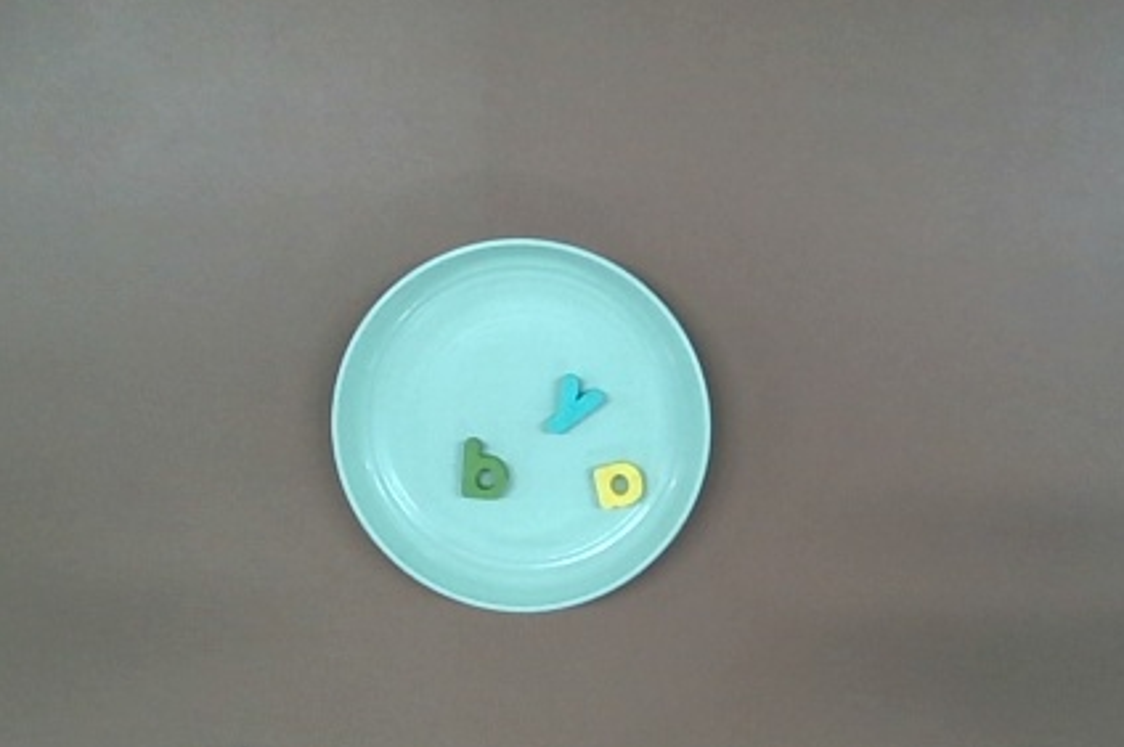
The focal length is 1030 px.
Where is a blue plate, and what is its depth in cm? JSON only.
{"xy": [523, 393], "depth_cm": 55.5}
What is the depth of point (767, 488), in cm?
56.7
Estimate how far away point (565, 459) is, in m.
0.561
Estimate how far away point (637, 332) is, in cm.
54.6
